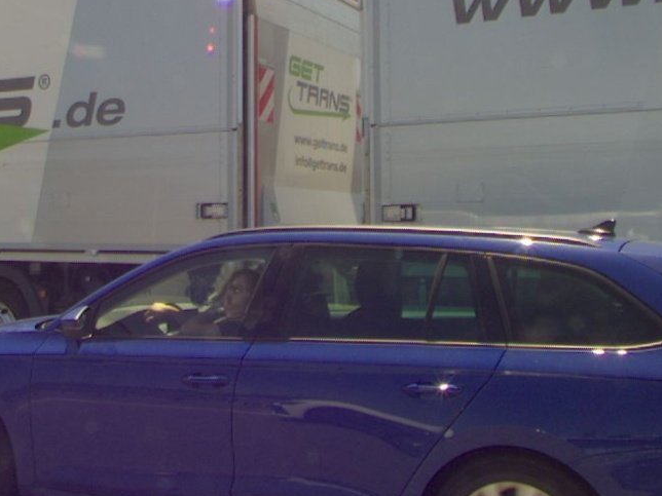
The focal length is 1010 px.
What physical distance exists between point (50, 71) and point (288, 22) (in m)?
2.16

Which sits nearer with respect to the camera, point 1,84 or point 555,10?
point 555,10

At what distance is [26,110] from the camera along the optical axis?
28.0ft

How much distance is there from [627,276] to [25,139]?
239 inches

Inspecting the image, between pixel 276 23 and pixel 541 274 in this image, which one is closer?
pixel 541 274

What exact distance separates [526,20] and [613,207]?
1309 millimetres

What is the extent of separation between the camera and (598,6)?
6.66 m

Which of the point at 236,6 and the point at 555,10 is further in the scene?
the point at 236,6

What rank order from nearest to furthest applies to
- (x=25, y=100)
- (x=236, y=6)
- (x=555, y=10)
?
(x=555, y=10) → (x=236, y=6) → (x=25, y=100)

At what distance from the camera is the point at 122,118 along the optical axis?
8159mm

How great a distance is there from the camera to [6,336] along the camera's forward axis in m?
4.78

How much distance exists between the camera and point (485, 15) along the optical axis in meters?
6.94

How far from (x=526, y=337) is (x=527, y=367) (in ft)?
0.35

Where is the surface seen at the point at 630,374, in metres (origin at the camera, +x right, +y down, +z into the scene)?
(1.01, 0.41, 3.70)

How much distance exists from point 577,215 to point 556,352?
3.12 m

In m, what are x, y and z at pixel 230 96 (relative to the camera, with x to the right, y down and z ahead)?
(-0.79, -1.13, 7.73)

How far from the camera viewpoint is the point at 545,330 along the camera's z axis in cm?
398

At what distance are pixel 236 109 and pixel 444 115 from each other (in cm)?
163

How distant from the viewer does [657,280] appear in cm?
387

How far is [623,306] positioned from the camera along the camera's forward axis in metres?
3.79

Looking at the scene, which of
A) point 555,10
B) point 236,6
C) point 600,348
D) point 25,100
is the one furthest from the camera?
point 25,100

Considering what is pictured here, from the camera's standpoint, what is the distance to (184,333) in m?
4.41

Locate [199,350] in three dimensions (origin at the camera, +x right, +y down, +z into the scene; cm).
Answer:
(-57, 42, 428)
